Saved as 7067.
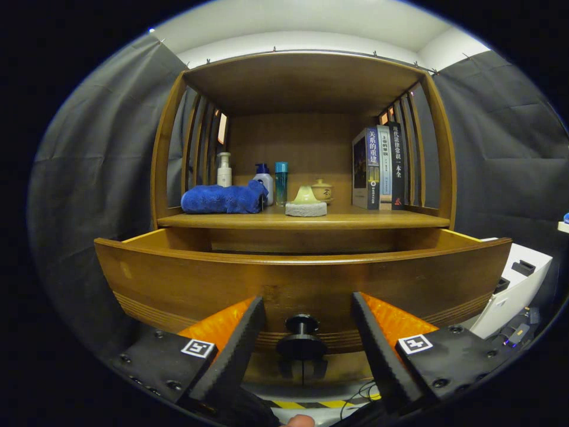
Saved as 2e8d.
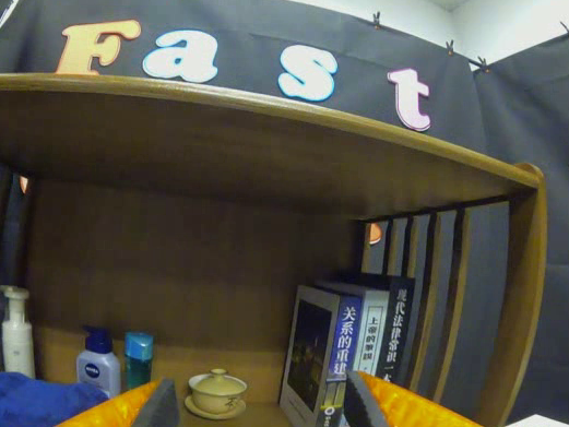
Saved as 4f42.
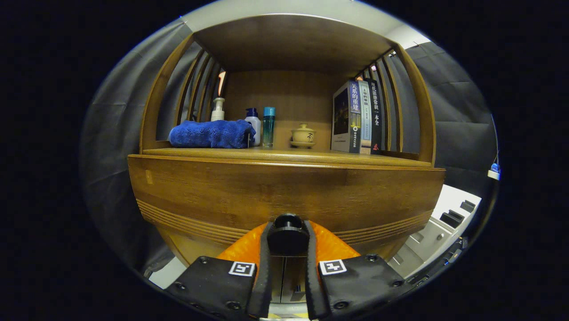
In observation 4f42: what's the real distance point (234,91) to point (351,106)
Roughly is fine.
464 millimeters

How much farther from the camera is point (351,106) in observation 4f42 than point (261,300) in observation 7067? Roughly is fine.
190 millimeters

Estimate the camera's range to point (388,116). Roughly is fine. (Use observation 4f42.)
304 millimeters

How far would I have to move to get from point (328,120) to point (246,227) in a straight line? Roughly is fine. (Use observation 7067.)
546 millimeters

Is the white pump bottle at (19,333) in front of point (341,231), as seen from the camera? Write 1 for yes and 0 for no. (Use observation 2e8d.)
1

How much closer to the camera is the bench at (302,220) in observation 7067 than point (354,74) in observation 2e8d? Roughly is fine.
872 millimeters

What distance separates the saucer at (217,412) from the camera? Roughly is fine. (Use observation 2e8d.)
409 millimeters

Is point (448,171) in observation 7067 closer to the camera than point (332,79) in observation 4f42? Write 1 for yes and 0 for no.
1

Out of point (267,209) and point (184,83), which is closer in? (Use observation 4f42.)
point (267,209)

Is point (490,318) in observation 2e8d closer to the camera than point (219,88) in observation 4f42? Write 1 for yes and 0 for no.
0

